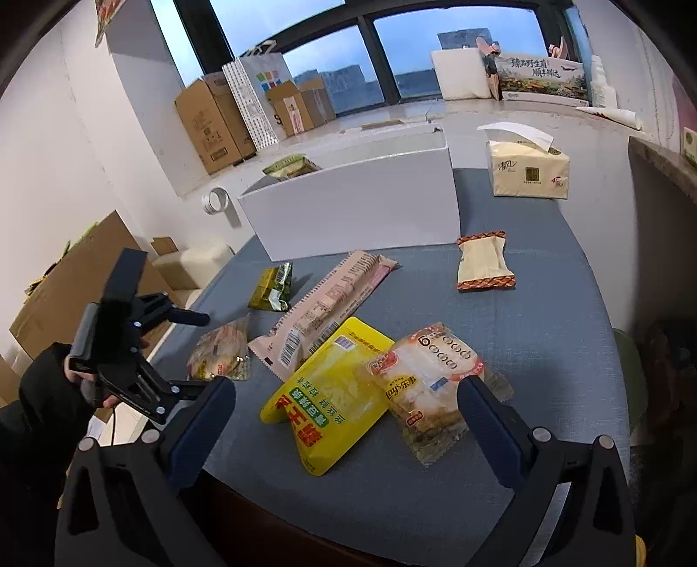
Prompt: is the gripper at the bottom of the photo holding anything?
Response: no, its jaws are open and nothing is between them.

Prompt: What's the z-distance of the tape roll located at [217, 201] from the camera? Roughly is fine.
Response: about 73 cm

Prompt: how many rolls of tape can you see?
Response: there is one roll of tape.

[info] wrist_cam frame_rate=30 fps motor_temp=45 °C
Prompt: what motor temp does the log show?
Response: the log shows a motor temp of 45 °C.

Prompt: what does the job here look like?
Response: probably packing snacks into a box

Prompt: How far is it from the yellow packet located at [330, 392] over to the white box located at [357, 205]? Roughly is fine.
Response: about 21 cm

